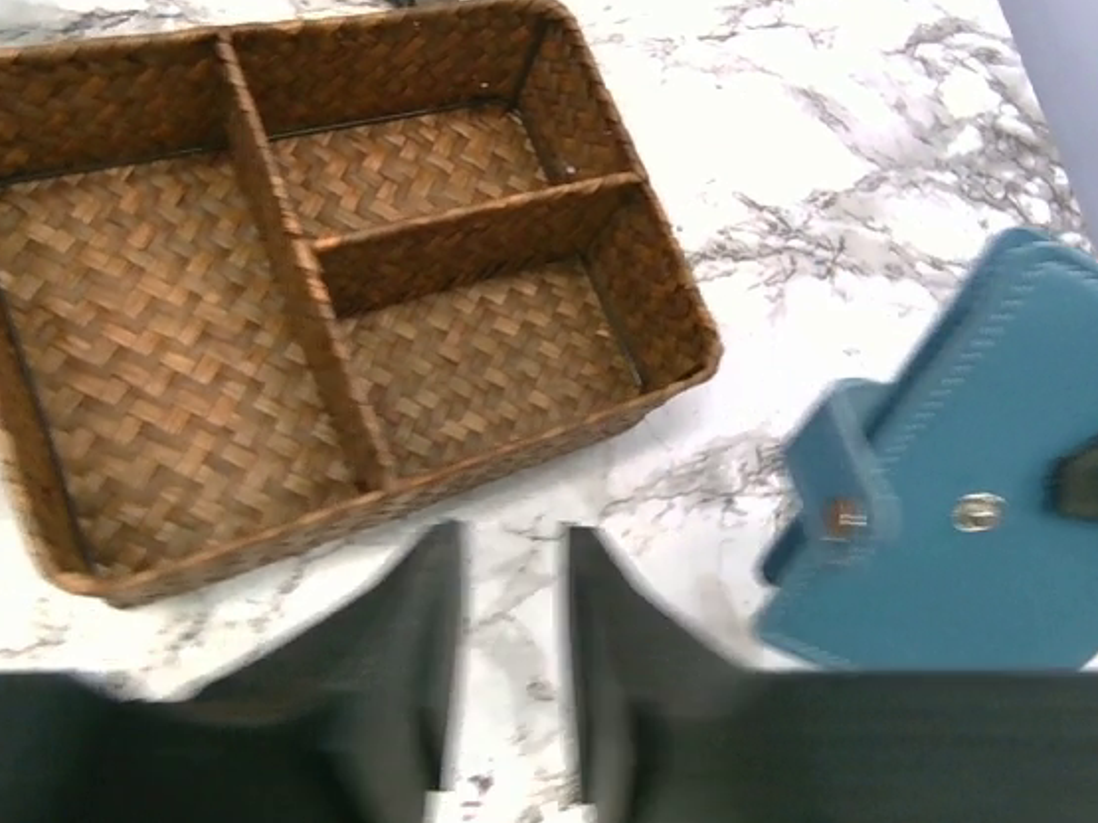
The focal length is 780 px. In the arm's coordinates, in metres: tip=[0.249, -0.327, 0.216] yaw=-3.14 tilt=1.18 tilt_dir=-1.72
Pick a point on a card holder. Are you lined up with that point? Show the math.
Card holder: at (940, 550)
Spot straight below the gripper: (365, 613)
Gap right in the picture ≈ 0.091 m
Gap up in the picture ≈ 0.001 m
Picture right, in the arm's axes = (cos(yaw), sin(yaw)) = (cos(-3.14), sin(-3.14)) = (-1.000, -0.002)
Picture up, in the arm's axes = (-sin(yaw), cos(yaw)) = (0.002, -1.000)
Move = gap right × picture right + gap up × picture up = 0.091 × (-1.000, -0.002) + 0.001 × (0.002, -1.000) = (-0.091, -0.001) m
Goal = tip + move = (0.249, -0.327) + (-0.091, -0.001) = (0.158, -0.328) m
Length of the move = √((-0.091)² + (-0.001)²) = 0.091 m
Lined up (within 0.02 m)? 0.091 ≥ 0.02, so no
